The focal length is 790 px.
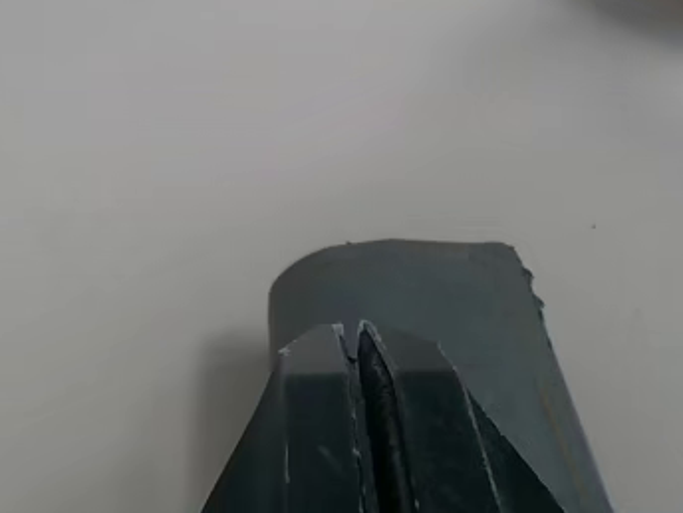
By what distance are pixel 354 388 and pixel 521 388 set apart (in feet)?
0.221

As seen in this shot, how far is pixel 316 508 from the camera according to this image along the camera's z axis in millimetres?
63

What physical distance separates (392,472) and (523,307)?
92mm

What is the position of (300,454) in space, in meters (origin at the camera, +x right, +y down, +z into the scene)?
(-0.004, 0.017, 0.067)

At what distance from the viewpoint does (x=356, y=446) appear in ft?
0.227

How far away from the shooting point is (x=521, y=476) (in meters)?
0.067

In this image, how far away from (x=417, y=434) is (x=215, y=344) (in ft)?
0.374

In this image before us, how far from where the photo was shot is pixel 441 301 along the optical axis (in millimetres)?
155

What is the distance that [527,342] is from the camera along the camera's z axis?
14.6 cm

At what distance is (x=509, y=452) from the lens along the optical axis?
6.9 cm

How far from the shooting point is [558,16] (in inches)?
13.04

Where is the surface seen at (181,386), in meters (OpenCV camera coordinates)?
(-0.035, 0.028, 0.168)

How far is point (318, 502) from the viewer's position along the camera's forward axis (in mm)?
63

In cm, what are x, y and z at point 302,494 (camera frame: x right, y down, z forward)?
(-0.3, 1.9, 6.4)

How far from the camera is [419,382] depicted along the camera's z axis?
0.246 ft
